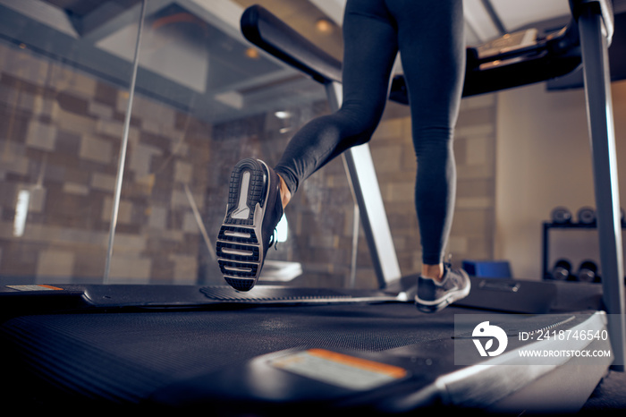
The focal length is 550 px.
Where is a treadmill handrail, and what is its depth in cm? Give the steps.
Pixel: (289, 45)
Edge pixels: (242, 14), (341, 80)
Apparent size = √((341 - 242)² + (80 - 14)²) = 119 px
Physical size ≈ 32.9 cm
Distance from the camera = focal length × physical size / apparent size = 550 × 32.9 / 119 = 152.1 cm
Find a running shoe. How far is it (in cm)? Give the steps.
Pixel: (249, 223)
Edge pixels: (236, 289), (259, 160)
Apparent size = √((259 - 236)² + (289 - 160)²) = 131 px
Physical size ≈ 24.3 cm
Distance from the camera = focal length × physical size / apparent size = 550 × 24.3 / 131 = 102.0 cm
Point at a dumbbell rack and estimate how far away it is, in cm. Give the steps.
Pixel: (547, 242)
Edge pixels: (542, 261), (623, 223)
Apparent size = √((623 - 542)² + (261 - 223)²) = 89 px
Physical size ≈ 58.5 cm
Distance from the camera = focal length × physical size / apparent size = 550 × 58.5 / 89 = 361.5 cm
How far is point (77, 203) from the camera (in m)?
2.77
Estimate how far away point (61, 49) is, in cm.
266.7
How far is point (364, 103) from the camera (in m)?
1.22
